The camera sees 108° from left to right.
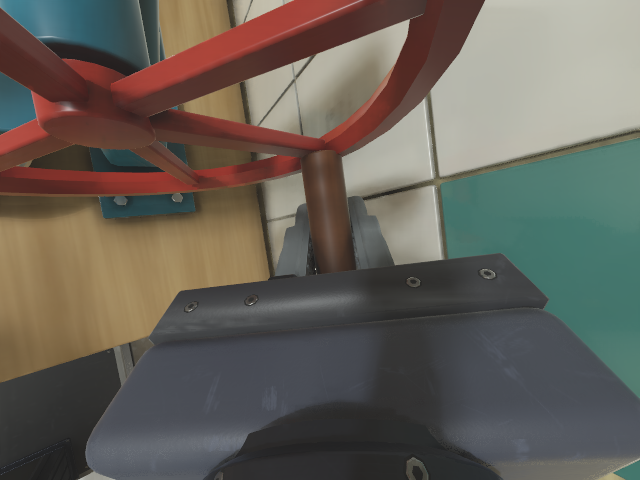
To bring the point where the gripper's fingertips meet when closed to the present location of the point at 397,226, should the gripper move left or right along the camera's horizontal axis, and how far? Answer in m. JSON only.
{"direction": "right", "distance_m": 0.053}

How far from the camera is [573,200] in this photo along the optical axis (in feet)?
0.34

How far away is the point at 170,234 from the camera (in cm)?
32.7

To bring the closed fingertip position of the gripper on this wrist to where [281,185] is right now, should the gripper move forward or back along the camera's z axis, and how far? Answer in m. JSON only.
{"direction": "forward", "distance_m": 0.174}

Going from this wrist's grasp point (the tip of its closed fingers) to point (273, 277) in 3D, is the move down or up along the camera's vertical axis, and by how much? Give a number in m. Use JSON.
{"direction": "down", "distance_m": 0.035}

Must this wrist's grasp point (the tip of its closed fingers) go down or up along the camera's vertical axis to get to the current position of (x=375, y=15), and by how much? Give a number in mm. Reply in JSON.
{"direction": "up", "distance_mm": 22}

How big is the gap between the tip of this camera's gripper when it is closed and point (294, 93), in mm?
192

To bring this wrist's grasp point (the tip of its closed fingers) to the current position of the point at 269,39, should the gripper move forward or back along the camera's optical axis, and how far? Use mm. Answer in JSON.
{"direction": "back", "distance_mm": 117}

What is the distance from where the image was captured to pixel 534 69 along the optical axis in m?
0.11

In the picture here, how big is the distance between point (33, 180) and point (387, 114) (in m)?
0.16

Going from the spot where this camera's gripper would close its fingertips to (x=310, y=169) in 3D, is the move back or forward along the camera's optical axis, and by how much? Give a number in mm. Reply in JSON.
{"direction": "back", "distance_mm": 48}

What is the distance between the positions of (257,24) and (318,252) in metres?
0.09

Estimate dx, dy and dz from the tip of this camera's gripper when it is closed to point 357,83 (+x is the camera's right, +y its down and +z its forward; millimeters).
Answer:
(23, -111, 32)

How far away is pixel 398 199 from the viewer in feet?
0.59

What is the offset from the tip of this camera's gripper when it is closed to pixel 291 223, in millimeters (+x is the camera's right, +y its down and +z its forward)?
(-48, -4, 167)

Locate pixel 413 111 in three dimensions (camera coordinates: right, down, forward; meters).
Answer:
(0.064, -0.087, 0.159)

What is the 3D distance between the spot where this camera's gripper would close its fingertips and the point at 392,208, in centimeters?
5.5

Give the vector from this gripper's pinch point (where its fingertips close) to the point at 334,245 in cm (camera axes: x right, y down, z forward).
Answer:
(-0.1, 2.2, -4.7)

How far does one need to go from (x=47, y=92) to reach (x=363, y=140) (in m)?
0.09

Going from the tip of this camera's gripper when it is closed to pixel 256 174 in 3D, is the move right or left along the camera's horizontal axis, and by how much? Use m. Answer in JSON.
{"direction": "left", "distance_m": 0.048}
